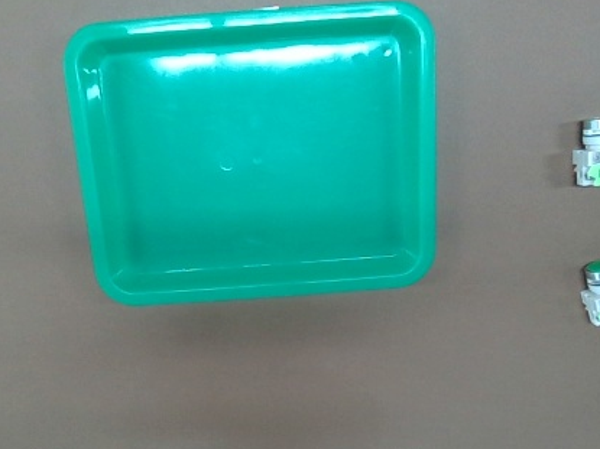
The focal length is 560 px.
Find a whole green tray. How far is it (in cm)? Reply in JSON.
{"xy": [110, 272], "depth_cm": 55.0}
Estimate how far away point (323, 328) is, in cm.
59.4
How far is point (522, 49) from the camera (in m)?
0.524
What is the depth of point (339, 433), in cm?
62.7
